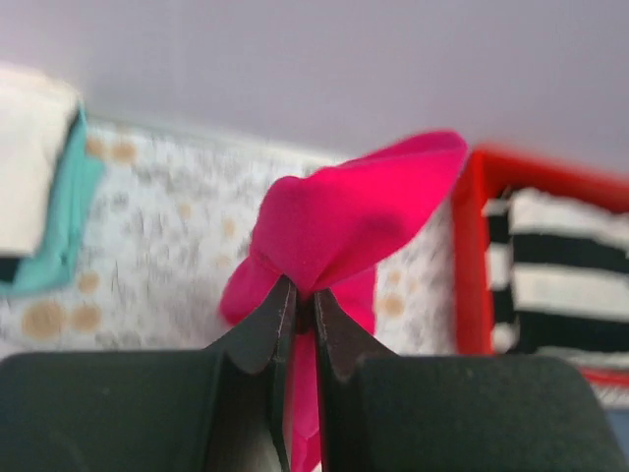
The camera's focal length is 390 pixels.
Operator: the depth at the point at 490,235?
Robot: 53.1 cm
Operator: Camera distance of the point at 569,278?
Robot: 51.5 cm
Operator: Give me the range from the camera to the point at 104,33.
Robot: 38.8 cm
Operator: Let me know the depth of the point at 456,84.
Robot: 41.8 cm
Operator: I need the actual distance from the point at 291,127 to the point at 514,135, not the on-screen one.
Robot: 28.9 cm
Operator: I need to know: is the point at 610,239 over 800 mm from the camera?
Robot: no
